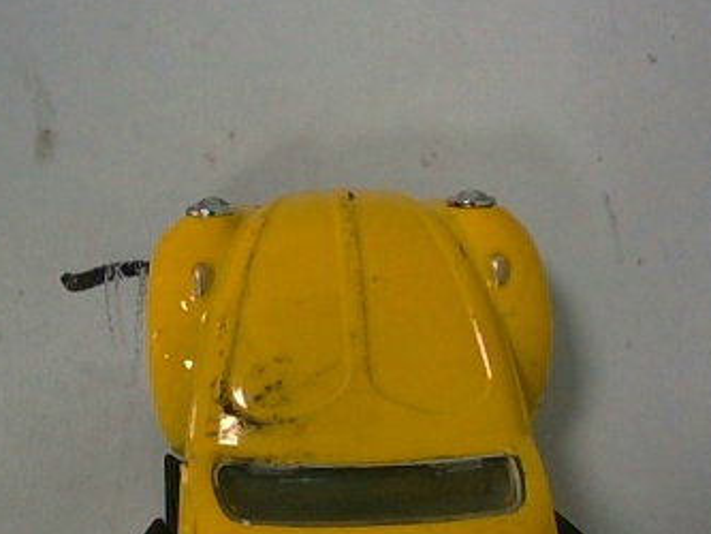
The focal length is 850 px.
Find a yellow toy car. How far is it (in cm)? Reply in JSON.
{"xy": [349, 344], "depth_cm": 9.1}
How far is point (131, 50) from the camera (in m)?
0.133
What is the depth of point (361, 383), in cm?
9.0
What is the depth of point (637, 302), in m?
0.127
